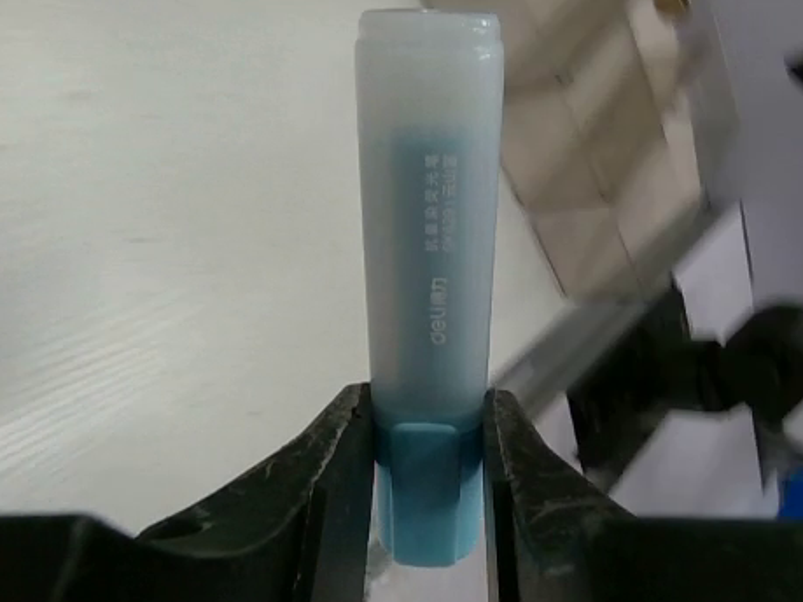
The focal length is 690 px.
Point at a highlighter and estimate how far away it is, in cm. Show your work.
Position in the image: (429, 235)
Opposite edges: (366, 288), (492, 288)
Span in pixels = 492 − 366 = 126 px
Actual span ≈ 2.1 cm
Distance from the camera = focal length × actual span ÷ span in pixels = 690 × 2.1 ÷ 126 = 11.5 cm
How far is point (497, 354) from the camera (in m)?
0.428
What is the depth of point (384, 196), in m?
0.107
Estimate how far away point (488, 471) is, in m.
0.100
